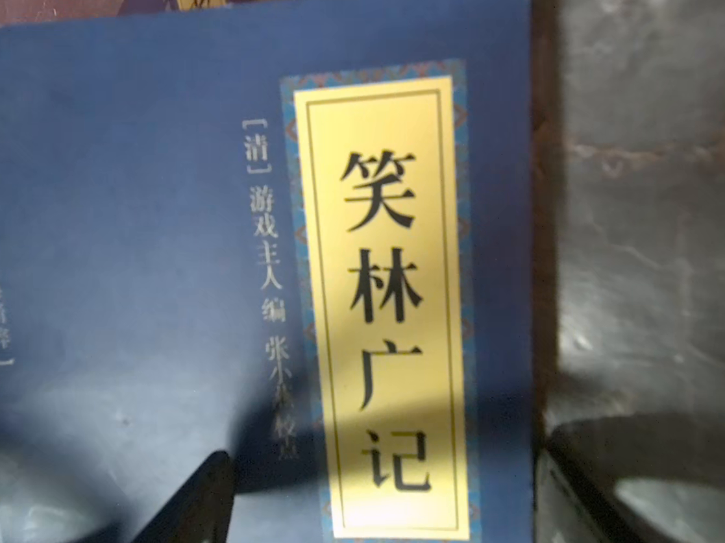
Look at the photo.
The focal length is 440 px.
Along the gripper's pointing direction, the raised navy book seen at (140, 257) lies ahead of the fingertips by 0.7 inches.
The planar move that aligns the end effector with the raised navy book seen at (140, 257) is 1.9 inches left and 1.6 inches up.
